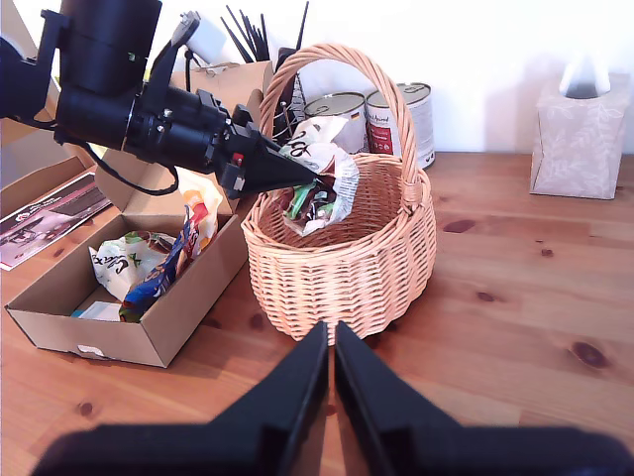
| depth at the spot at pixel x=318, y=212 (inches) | 16 |
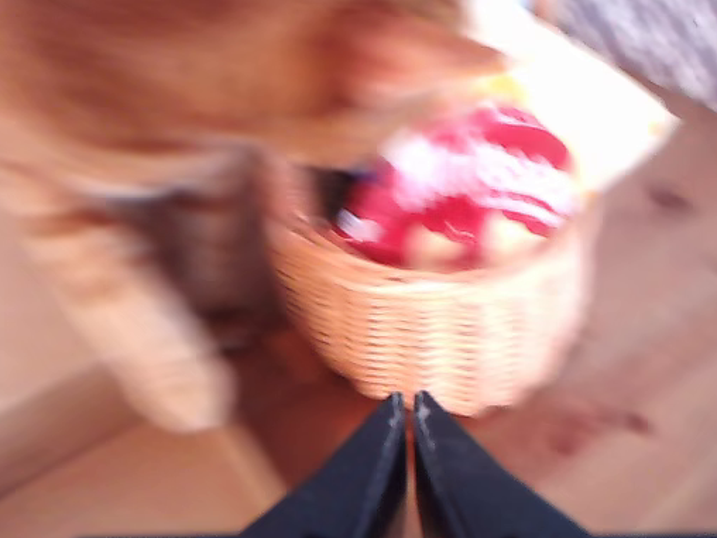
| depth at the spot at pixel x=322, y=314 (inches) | 15 |
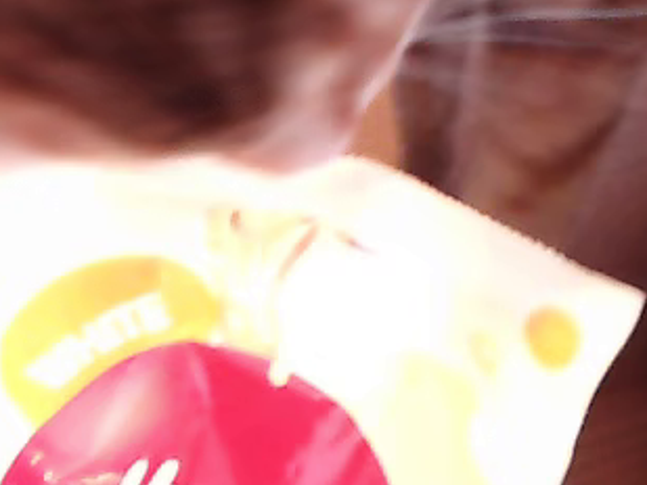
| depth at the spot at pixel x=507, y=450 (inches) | 6 |
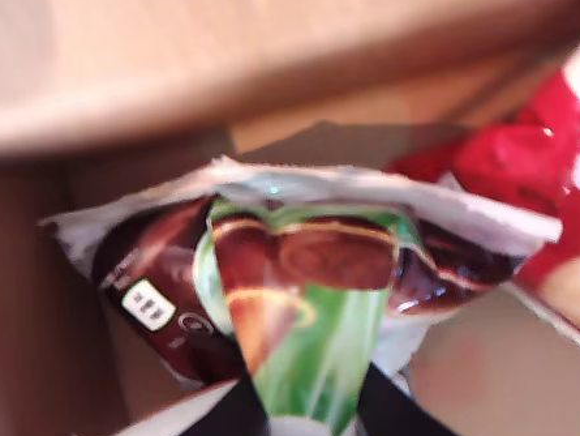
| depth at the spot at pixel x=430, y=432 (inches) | 3 |
